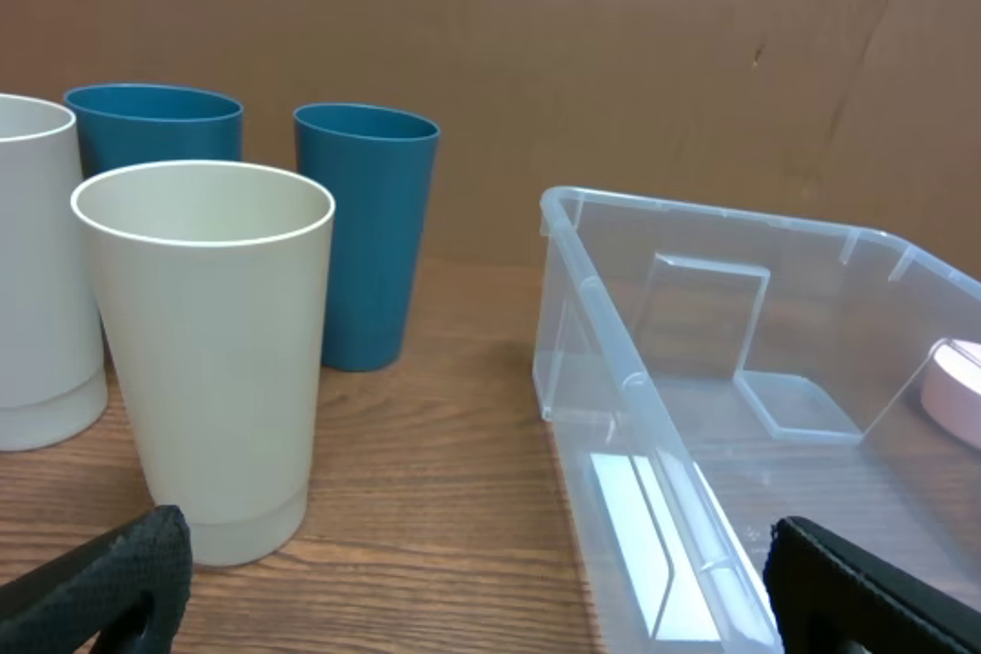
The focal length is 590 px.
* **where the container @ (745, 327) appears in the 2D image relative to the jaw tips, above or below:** Above.
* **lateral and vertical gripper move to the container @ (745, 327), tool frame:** Right by 0.203 m, down by 0.128 m.
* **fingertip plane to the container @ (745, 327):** 0.341 m.
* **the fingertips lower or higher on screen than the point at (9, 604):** Higher.
